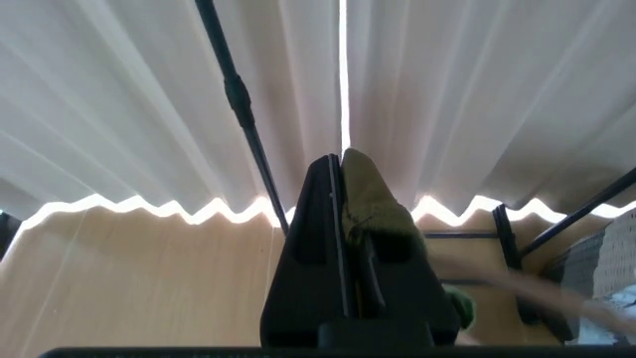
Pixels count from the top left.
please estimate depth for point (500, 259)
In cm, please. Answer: Maybe 110.2 centimetres.
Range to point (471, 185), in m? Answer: It's roughly 1.012 metres from the lens.
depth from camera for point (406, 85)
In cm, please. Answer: Roughly 71.1 centimetres from the viewpoint.
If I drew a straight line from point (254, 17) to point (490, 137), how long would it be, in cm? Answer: roughly 61.7 centimetres
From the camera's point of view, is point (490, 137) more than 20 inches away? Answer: Yes
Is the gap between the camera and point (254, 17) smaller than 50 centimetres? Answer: No
